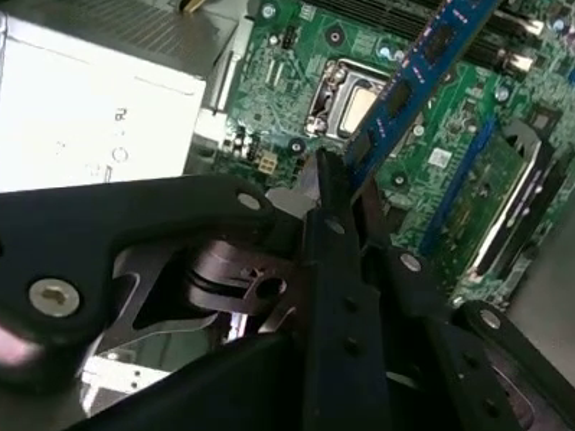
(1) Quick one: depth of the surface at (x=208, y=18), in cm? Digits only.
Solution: 34
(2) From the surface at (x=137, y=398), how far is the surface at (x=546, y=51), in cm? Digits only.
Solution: 36
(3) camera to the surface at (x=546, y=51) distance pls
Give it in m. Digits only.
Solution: 0.35
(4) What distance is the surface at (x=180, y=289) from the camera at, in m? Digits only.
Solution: 0.11
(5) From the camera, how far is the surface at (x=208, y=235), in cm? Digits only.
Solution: 10
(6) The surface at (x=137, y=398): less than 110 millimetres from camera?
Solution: yes
